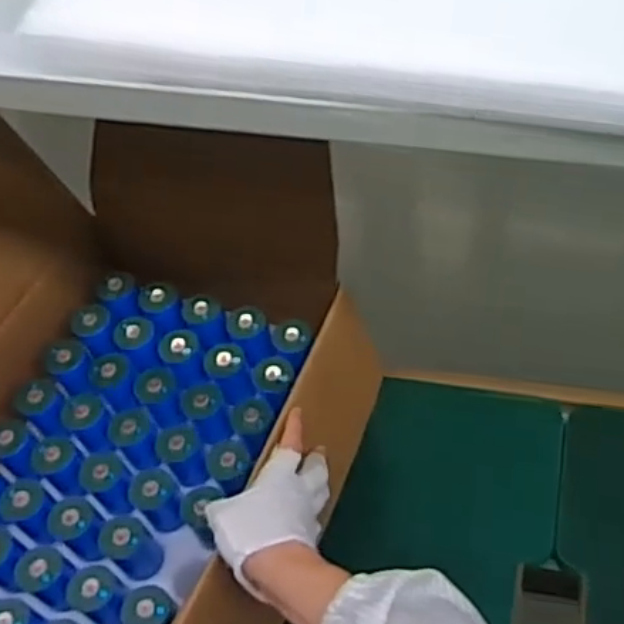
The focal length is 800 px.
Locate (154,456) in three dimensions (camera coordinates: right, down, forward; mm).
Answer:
(-150, 142, 791)

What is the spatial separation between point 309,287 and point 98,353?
0.223m

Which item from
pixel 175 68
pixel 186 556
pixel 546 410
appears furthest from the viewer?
pixel 546 410

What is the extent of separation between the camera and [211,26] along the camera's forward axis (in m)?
0.501

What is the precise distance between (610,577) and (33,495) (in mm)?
747

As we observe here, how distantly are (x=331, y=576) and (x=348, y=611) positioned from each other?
48 millimetres

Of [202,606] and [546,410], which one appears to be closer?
[202,606]

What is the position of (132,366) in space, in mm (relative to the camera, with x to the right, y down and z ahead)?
(-176, 57, 831)

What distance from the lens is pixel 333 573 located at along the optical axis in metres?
0.558

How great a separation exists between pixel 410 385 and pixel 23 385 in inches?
19.16

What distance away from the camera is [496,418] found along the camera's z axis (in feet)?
3.228

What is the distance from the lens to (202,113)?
645mm

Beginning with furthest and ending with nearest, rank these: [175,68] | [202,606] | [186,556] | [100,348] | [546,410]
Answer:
1. [546,410]
2. [100,348]
3. [186,556]
4. [202,606]
5. [175,68]

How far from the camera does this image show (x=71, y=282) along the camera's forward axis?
2.854ft

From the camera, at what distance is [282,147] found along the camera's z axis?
31.24 inches

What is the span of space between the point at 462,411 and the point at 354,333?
0.287m

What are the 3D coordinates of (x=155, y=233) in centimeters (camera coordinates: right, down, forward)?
(-16.1, -8.0, 88.2)

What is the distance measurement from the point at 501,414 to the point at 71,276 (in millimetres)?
522

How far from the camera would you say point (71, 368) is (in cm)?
83.0

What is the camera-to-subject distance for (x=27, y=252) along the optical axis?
83.6cm

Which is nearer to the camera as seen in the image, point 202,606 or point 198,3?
point 198,3

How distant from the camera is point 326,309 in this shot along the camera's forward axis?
0.788m

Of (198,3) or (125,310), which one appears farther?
(125,310)
